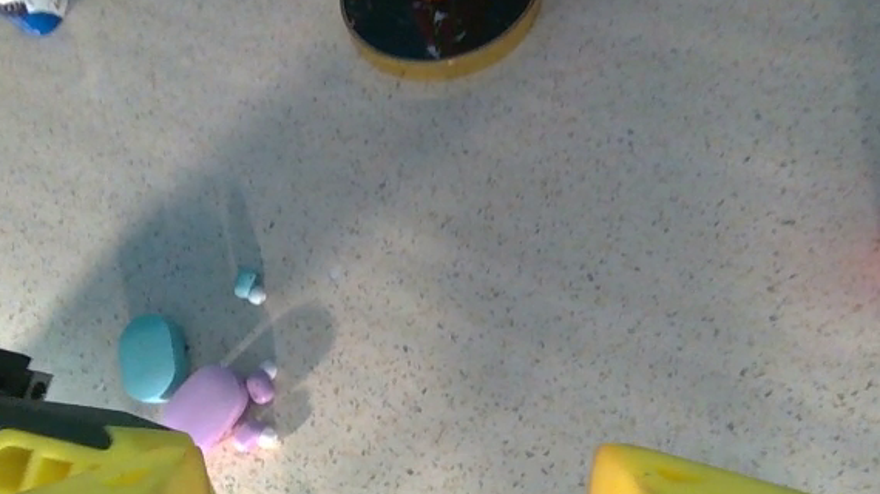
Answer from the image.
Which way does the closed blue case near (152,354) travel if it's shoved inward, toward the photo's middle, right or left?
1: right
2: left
1
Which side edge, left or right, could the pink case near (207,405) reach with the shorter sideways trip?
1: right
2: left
2
